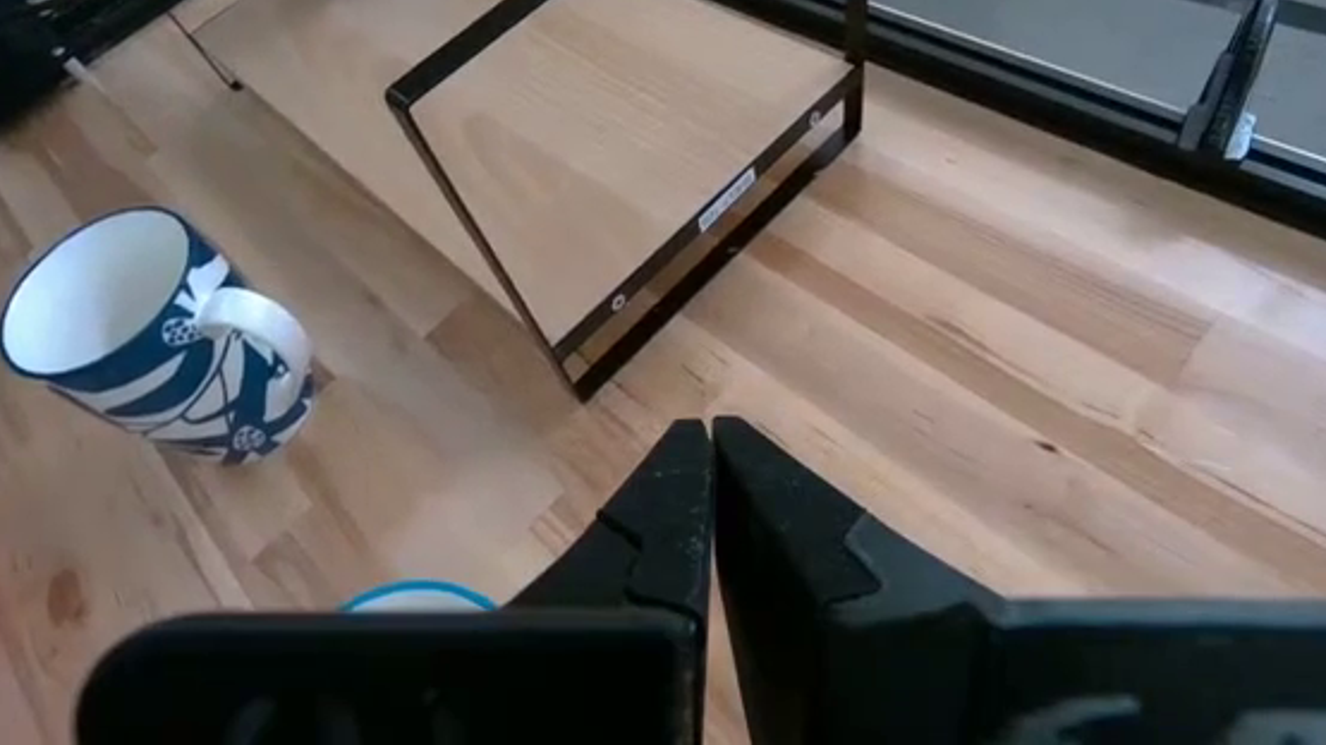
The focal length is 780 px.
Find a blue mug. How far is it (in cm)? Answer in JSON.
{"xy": [195, 362], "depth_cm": 30.7}
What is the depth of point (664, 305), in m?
0.369
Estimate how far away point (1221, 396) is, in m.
0.291
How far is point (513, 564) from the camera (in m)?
0.317
